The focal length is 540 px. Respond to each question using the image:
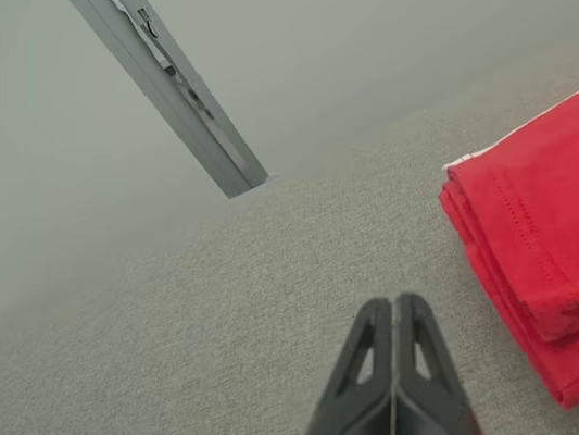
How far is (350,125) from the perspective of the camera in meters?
0.740

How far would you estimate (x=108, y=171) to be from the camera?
2.608ft

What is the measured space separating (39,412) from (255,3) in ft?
1.615

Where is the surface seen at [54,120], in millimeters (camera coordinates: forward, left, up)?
(755, 299, 126)

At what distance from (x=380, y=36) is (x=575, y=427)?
578 mm

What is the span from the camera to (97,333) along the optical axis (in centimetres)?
40.6

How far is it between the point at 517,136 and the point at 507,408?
12.3 cm

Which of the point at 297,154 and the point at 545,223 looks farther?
the point at 297,154

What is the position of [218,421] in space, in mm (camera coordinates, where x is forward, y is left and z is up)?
(267, 33, -98)

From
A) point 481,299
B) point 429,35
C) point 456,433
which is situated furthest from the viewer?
point 429,35

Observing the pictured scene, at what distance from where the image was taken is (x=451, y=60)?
0.673m

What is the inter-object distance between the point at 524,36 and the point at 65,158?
2.063ft

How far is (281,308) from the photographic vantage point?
1.007 ft

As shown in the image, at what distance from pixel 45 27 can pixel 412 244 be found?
0.580 metres

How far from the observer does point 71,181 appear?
2.646 ft

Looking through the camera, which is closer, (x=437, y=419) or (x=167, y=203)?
(x=437, y=419)

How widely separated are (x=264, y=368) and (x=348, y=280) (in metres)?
0.063

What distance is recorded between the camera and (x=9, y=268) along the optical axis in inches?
35.61

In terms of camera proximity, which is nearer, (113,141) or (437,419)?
(437,419)

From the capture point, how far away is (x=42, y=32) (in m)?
0.688

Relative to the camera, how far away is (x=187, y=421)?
0.280 meters

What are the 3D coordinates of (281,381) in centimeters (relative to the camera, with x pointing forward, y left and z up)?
(26.3, 0.3, -7.9)

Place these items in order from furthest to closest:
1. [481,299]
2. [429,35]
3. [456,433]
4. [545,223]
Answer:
[429,35], [481,299], [545,223], [456,433]
